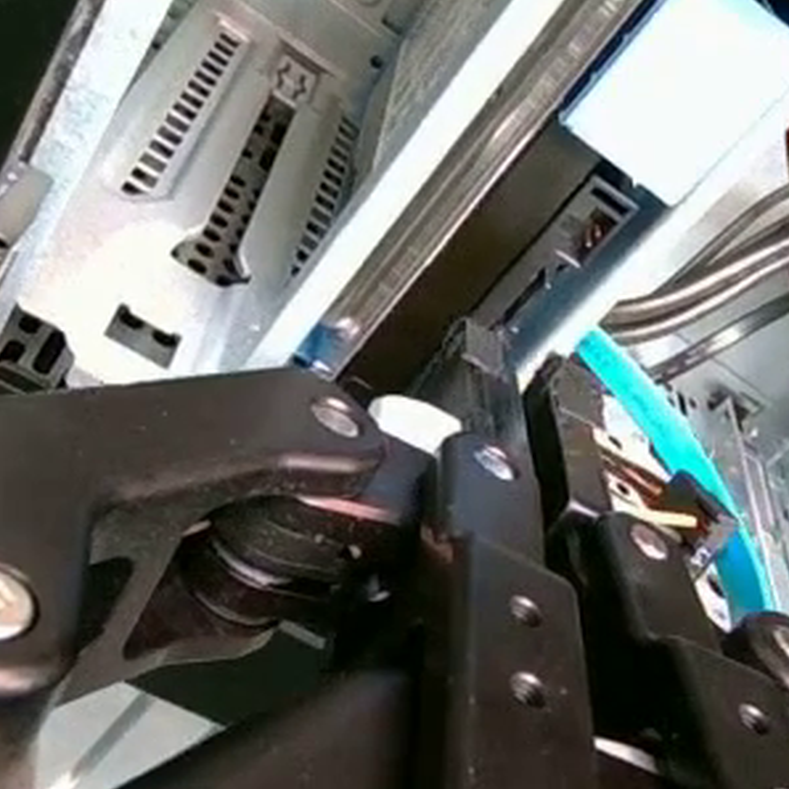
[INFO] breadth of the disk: 2.6 cm
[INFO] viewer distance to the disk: 13.5 cm
